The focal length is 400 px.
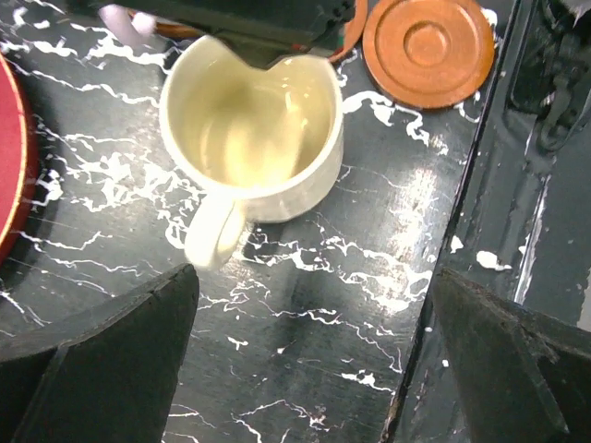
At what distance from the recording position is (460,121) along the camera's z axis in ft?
1.08

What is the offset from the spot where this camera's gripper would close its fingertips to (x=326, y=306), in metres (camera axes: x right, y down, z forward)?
(0.018, 0.049, 0.170)

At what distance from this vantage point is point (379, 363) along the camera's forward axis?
1.029 ft

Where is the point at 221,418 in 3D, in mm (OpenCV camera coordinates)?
(-58, 155, 315)

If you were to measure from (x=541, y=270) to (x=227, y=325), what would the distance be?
259 mm

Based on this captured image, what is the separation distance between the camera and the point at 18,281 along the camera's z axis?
1.087 feet

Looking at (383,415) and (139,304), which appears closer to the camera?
(139,304)

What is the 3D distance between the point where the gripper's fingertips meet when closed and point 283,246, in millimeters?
177

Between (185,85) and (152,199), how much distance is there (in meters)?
0.14

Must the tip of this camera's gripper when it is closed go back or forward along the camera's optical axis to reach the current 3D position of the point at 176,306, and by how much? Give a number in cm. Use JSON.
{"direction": "back", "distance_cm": 1.9}

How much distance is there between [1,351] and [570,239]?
0.37 metres

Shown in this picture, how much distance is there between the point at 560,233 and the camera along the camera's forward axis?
31.6 cm

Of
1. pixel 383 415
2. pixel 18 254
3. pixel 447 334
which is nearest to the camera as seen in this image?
pixel 447 334

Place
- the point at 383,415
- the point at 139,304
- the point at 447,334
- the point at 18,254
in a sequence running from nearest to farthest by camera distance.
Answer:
the point at 139,304 → the point at 447,334 → the point at 383,415 → the point at 18,254

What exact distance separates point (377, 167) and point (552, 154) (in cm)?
15.0

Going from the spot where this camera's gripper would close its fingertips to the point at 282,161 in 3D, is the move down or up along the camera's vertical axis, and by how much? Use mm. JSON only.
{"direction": "up", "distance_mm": 58}

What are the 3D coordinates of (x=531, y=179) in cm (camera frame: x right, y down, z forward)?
(19.9, -3.5, 32.3)

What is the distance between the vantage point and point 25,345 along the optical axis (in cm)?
7.8

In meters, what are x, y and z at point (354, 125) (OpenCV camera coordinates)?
(0.049, -0.079, 0.331)

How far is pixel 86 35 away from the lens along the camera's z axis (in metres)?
0.35

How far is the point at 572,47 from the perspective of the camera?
31.4 cm

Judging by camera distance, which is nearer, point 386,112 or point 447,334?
point 447,334

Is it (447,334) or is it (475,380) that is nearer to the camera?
(475,380)

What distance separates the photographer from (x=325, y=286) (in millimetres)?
321

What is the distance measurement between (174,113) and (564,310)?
12.82 inches

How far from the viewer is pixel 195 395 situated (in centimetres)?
31.7

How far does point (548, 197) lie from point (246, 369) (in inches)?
11.25
